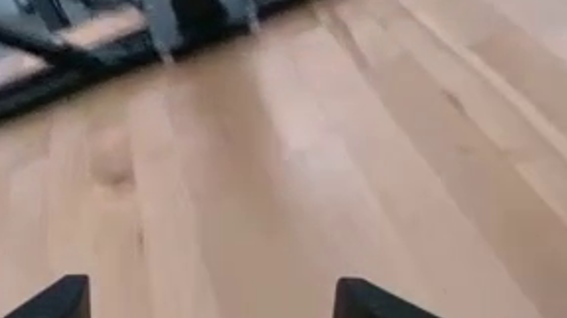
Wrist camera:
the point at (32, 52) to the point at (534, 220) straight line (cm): 54.9
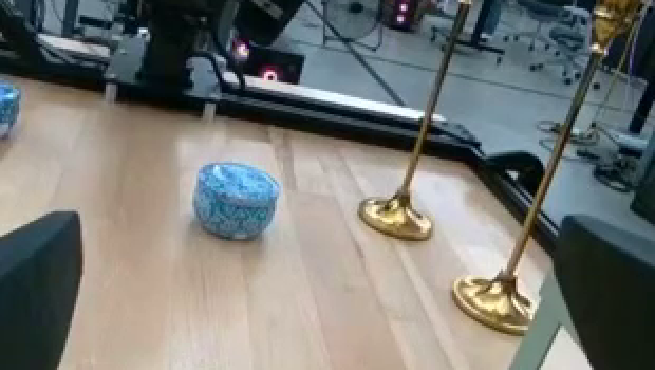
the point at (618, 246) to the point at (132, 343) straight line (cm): 31.9
